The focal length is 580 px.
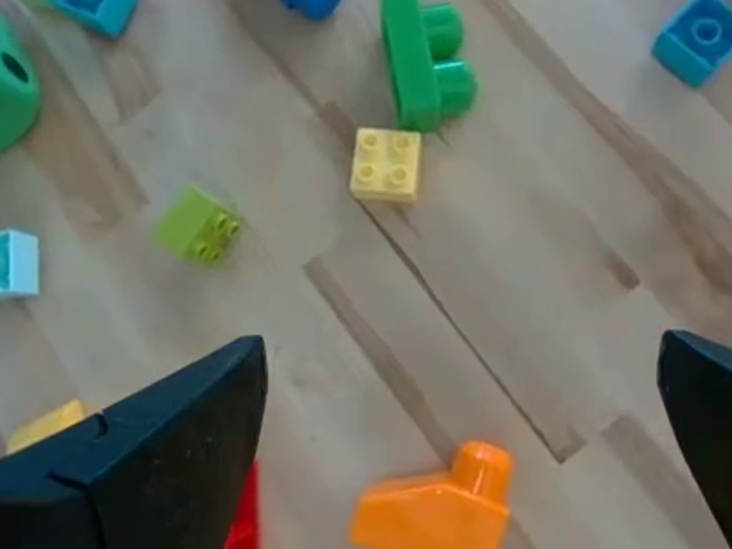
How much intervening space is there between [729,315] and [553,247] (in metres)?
0.09

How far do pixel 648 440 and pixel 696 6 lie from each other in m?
0.21

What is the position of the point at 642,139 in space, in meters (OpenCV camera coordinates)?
(0.142, -0.069, 0.289)

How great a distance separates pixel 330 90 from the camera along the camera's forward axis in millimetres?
321

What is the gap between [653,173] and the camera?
285mm

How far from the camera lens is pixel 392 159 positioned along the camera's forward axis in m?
0.29

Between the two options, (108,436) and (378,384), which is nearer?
(108,436)

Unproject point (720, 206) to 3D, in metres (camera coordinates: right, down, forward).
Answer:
(0.177, -0.034, 0.277)

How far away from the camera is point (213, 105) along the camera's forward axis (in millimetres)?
332

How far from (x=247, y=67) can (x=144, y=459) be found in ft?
0.97

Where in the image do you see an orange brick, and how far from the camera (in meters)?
(434, 513), 0.252 meters

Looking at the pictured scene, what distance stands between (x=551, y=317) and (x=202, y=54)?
238 millimetres

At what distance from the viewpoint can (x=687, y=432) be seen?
0.309ft

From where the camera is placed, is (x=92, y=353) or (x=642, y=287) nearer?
(x=642, y=287)

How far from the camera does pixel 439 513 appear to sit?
0.25 meters

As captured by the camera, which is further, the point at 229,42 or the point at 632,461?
the point at 229,42

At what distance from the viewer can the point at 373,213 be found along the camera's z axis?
1.009ft

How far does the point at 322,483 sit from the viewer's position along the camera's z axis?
0.29m
